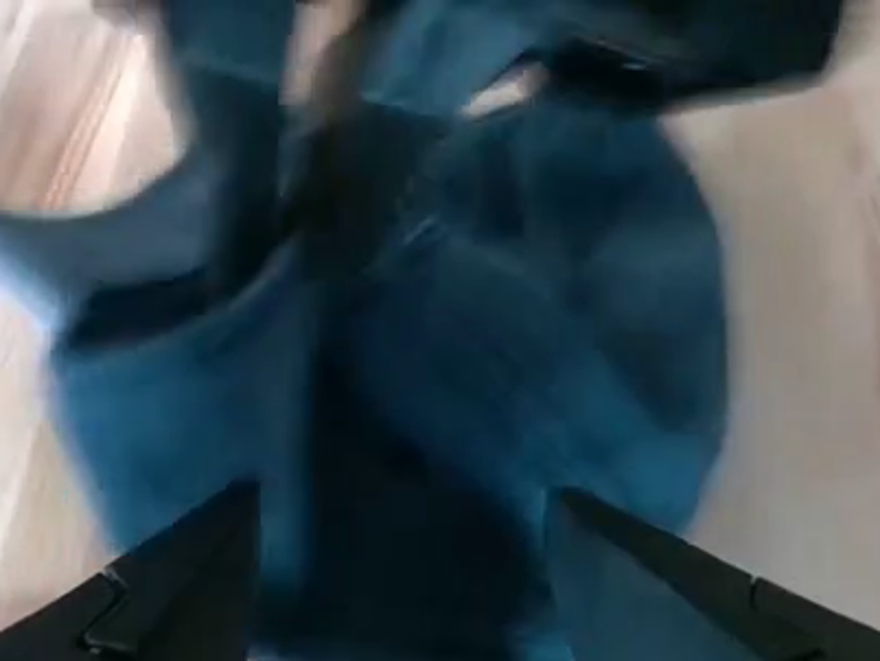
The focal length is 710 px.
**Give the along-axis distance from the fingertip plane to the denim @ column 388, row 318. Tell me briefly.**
Still 10.0 centimetres.

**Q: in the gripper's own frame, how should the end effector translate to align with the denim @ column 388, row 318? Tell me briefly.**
0.1 centimetres left and 0.9 centimetres up, roughly.

